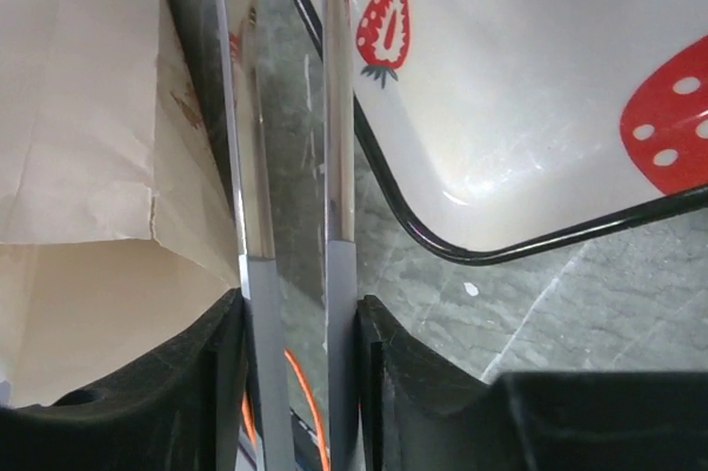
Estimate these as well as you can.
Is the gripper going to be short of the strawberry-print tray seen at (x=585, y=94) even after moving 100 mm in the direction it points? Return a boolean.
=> False
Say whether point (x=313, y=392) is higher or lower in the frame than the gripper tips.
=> Lower
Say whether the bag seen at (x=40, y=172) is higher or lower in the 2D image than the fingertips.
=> Higher
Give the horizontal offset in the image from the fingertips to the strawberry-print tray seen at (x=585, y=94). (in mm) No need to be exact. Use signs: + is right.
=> 88
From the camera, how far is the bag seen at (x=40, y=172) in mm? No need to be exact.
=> 228
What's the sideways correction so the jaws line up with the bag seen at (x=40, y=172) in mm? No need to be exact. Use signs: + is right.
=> -123
